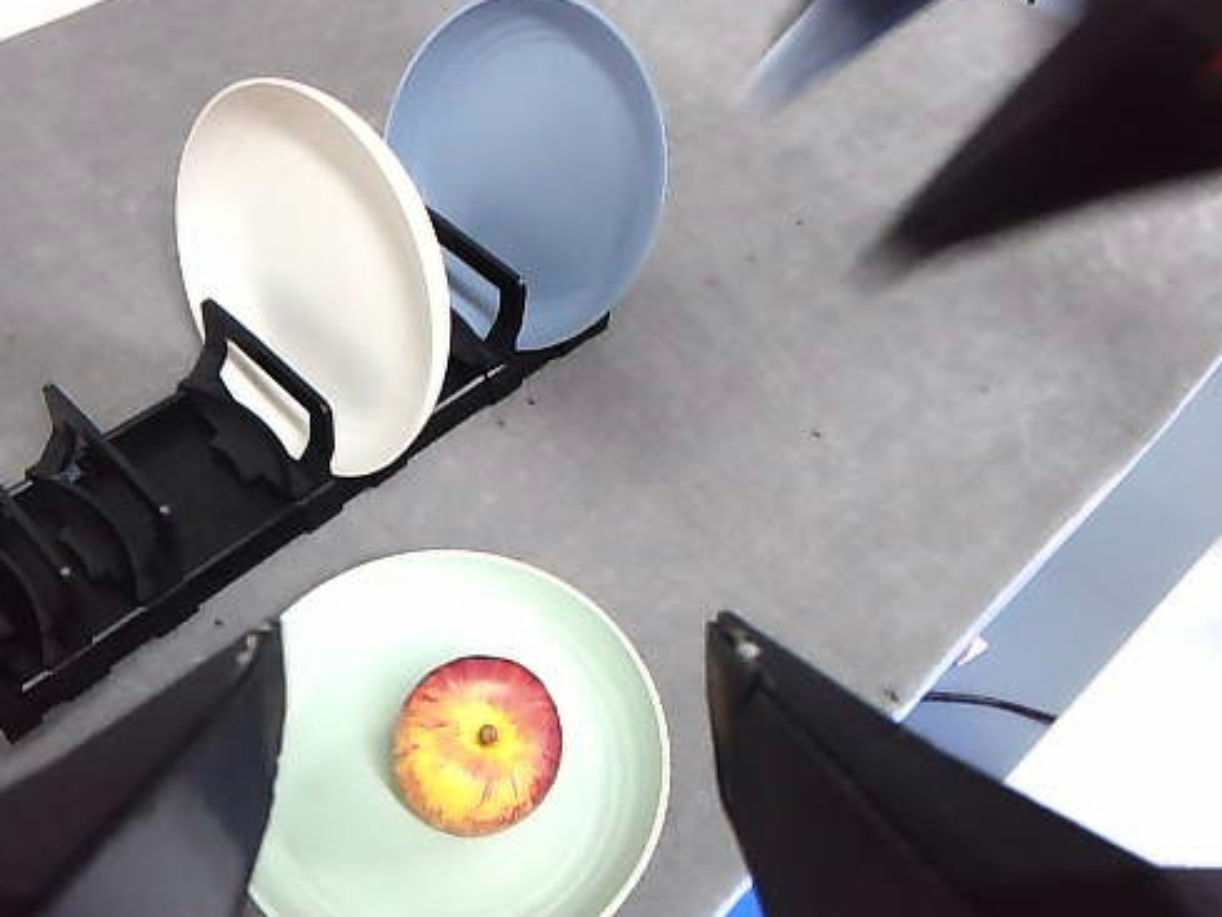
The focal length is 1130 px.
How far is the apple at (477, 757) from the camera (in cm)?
45.8
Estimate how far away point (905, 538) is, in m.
0.61
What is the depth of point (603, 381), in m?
0.67
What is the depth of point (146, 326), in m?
0.69
